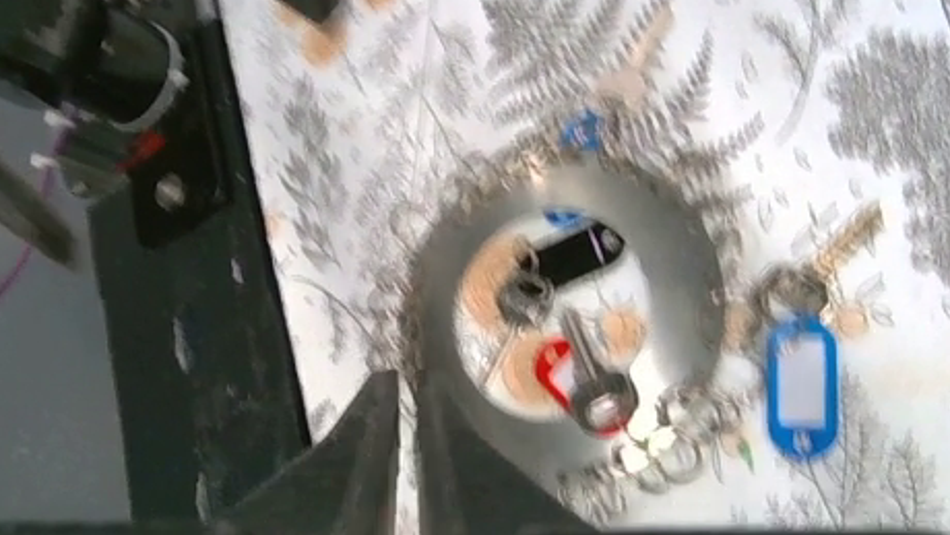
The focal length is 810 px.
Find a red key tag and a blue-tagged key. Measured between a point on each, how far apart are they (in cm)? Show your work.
Red key tag: at (552, 366), depth ≈ 32.9 cm
Blue-tagged key: at (800, 345), depth ≈ 28.2 cm
Gap in the image plane ≈ 8.0 cm
Depth gap = 32.9 - 28.2 = 4.7 cm
Straight-line distance = √(gap in the image plane² + depth gap²) = √(8.0² + 4.7²) = 9.3 cm
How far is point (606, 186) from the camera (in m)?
0.333
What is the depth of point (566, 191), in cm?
34.1
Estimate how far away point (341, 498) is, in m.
0.086
